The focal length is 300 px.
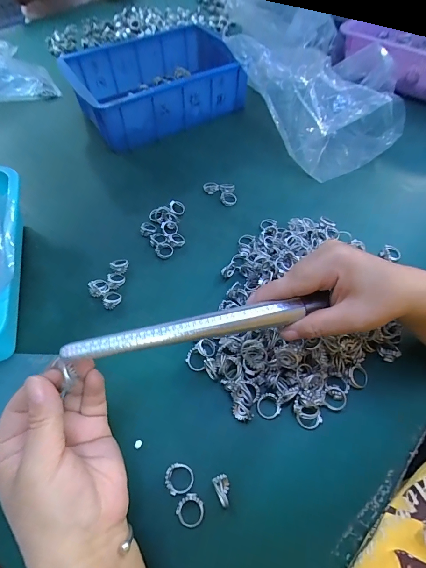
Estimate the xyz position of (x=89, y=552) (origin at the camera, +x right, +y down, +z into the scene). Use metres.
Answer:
(-0.071, 0.155, 0.173)

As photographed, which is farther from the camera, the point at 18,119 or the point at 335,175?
the point at 18,119

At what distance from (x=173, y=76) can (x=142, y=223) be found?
1.367 ft

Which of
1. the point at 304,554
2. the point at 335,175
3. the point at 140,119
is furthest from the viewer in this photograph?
the point at 140,119

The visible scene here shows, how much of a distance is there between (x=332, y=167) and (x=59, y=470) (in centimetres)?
47.9

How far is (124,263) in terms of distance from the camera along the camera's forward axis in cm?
38.0

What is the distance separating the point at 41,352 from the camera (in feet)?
1.062

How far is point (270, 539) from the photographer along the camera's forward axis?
235 mm

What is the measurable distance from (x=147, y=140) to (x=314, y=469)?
20.11 inches

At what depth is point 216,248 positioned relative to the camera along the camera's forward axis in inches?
15.67

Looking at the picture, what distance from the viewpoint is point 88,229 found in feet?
1.407

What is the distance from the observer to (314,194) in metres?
0.440

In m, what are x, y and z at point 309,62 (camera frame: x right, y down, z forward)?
(0.132, -0.303, 0.410)

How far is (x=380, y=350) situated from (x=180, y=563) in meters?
0.253

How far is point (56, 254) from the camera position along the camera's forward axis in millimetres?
395

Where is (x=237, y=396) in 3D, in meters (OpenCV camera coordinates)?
(0.023, 0.108, 0.288)

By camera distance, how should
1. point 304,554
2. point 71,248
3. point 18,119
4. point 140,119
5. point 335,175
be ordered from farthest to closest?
point 18,119 > point 140,119 > point 335,175 > point 71,248 > point 304,554

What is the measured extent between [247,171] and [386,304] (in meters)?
0.329

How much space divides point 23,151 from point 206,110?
34.9 cm

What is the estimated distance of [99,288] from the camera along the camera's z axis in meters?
0.356

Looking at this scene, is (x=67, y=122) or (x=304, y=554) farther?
(x=67, y=122)

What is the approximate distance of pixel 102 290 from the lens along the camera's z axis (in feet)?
1.171

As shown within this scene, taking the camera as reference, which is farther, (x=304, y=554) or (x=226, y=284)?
(x=226, y=284)
